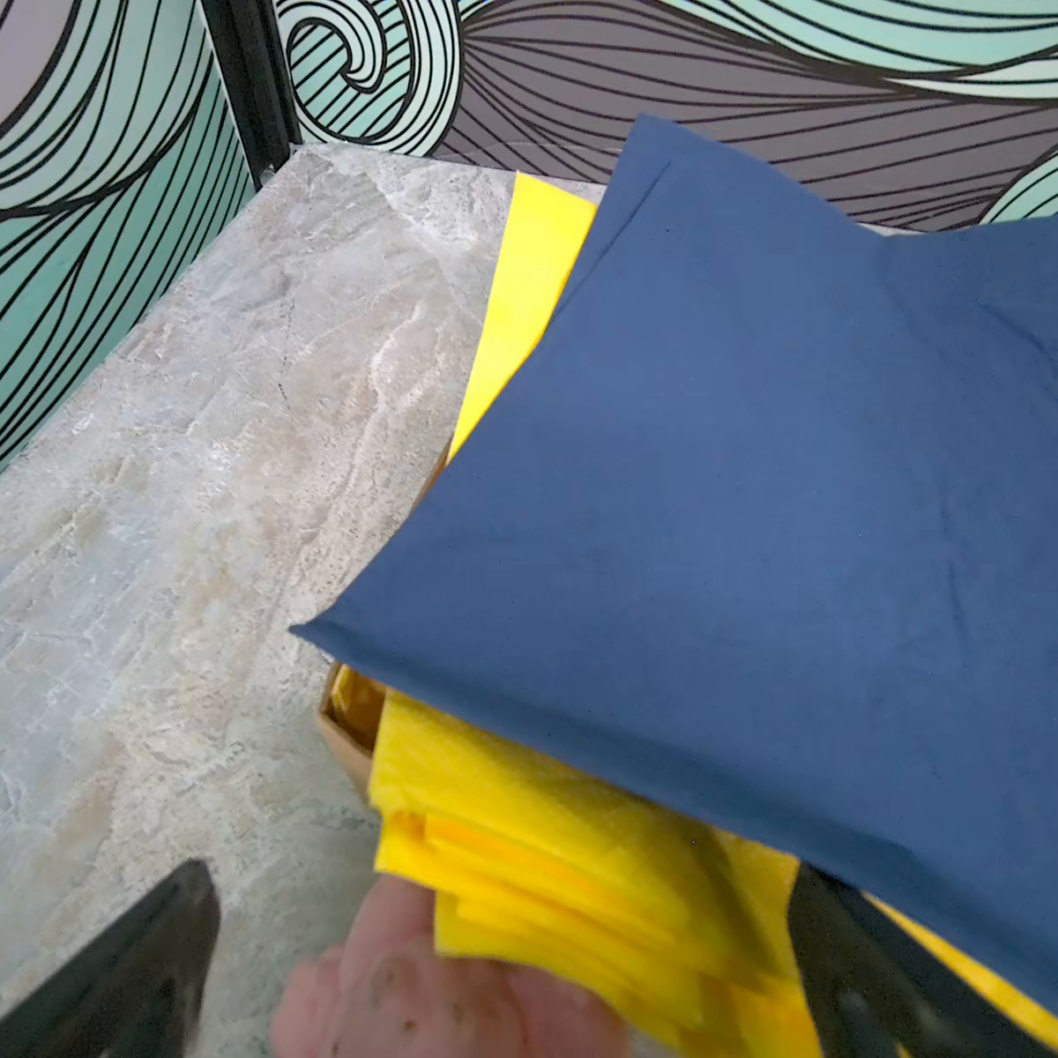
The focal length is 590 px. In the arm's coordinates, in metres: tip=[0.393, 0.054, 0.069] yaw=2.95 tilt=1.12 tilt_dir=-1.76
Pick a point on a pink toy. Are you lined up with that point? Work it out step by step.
Pink toy: at (377, 1001)
Spot straight below the gripper: (498, 888)
Error right in the picture ≈ -0.022 m
Error up in the picture ≈ -0.013 m
Picture right, in the arm's axes = (cos(yaw), sin(yaw)) = (cos(2.95), sin(2.95)) = (-0.982, 0.190)
Picture up, in the arm's axes = (-sin(yaw), cos(yaw)) = (-0.190, -0.982)
Move = error right * picture right + error up * picture up = -0.022 * (-0.982, 0.190) + (-0.013) * (-0.190, -0.982) = (0.024, 0.009) m
Target = tip + move = (0.393, 0.054) + (0.024, 0.009) = (0.417, 0.063) m
Distance to move = sqrt(0.024^2 + 0.009^2) = 0.026 m
Lined up (within 0.02 m)? 0.026 >= 0.02, so no
